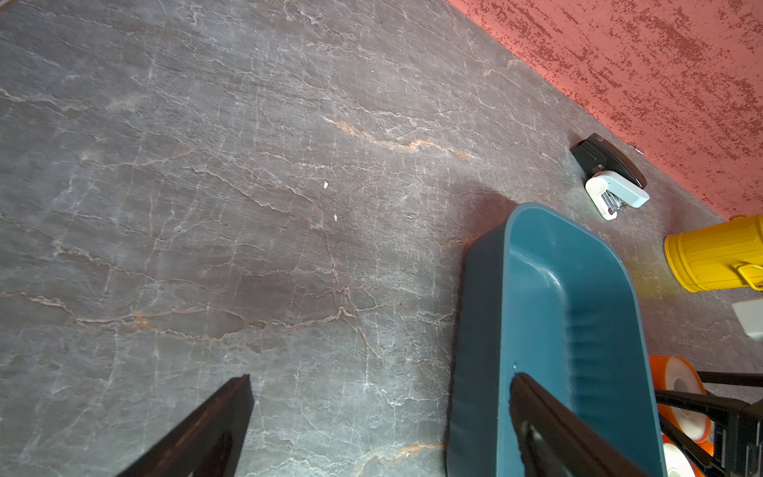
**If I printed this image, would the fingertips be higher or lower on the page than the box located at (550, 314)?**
lower

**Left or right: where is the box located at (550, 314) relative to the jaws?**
right

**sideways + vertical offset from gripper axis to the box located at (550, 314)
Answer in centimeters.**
right: 18.2 centimeters and down: 11.0 centimeters

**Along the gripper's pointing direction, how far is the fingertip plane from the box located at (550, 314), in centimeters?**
15.7 centimeters

